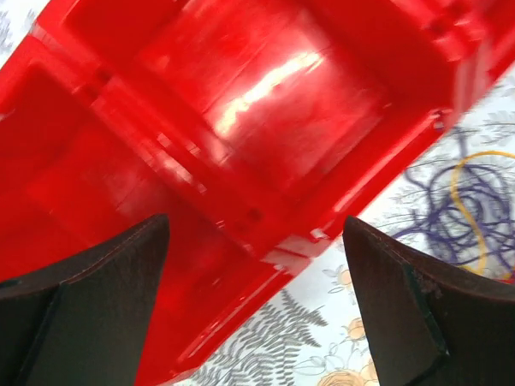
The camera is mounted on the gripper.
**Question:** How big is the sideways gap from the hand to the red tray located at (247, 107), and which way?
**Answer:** 0.7 centimetres to the left

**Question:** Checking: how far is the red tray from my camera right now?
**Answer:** 22.0 centimetres

